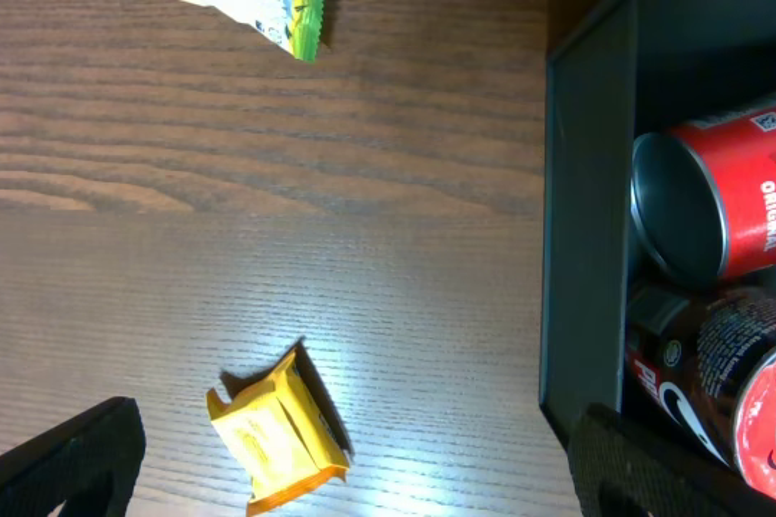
Relative to the gripper, which way, left or right in the camera view, is the yellow packet at pixel (273, 431)'s sideways misalignment?
Left

Which direction, right or left, would the yellow packet at pixel (273, 431) travel in this view if relocated farther from the gripper on the same side?
Left

